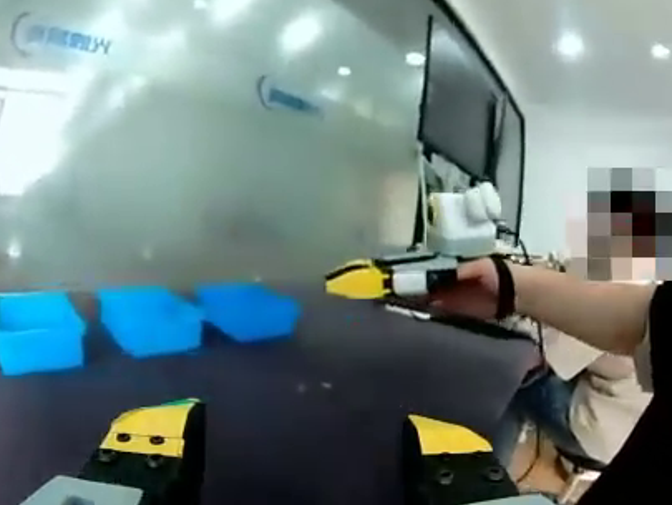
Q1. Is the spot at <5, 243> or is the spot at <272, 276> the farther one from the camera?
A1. The spot at <272, 276>

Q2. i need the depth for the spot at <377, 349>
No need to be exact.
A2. Around 0.56 meters

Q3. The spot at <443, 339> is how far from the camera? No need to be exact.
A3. Around 0.65 meters

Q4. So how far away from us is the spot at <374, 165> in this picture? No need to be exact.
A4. Around 1.30 meters

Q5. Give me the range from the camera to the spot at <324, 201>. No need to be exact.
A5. Around 1.13 meters

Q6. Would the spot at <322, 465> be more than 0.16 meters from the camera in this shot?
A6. Yes

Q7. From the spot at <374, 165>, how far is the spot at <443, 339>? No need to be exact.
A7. Around 0.82 meters

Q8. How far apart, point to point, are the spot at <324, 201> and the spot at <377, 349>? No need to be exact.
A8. Around 0.66 meters

